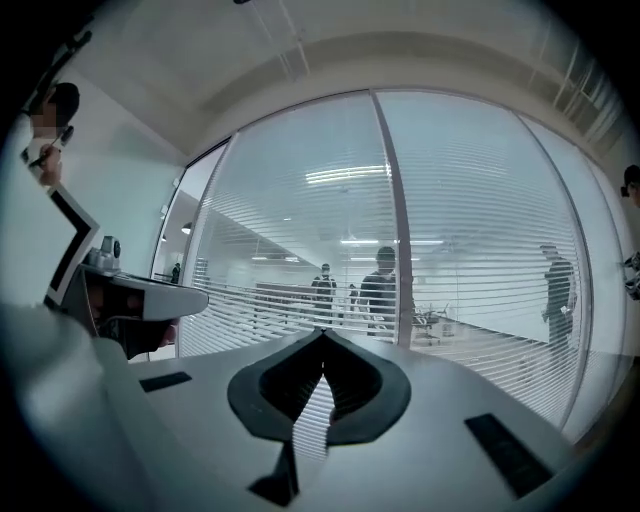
Along the viewing direction, how far away is the blinds seen at (300, 240)?
Approximately 0.487 meters

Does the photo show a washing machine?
No

Distance of point (300, 124) relative to point (405, 195)?
Approximately 0.719 meters

how far is point (433, 324) from point (280, 178) in real life
Approximately 0.734 meters

